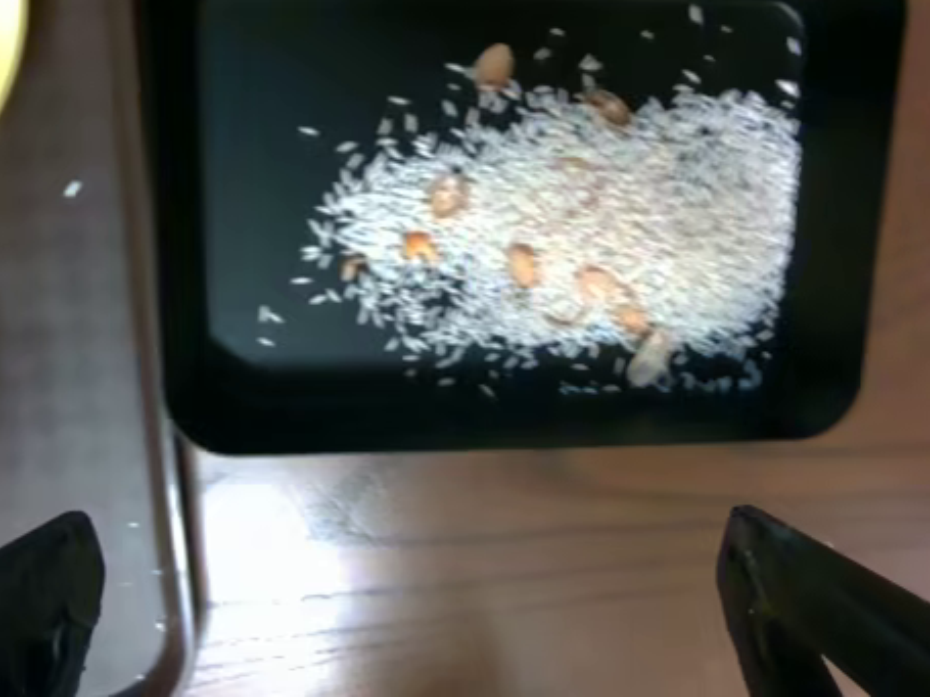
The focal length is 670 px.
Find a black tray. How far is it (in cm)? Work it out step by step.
Pixel: (287, 41)
Endpoints: (158, 207), (879, 207)
Apparent span = 879 - 158 = 721 px
Real span ~ 27.7 cm
Distance from the camera = focal length * real span / apparent span = 670 * 27.7 / 721 = 25.7 cm
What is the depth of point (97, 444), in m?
0.275
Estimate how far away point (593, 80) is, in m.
0.272
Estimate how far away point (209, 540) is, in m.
0.291
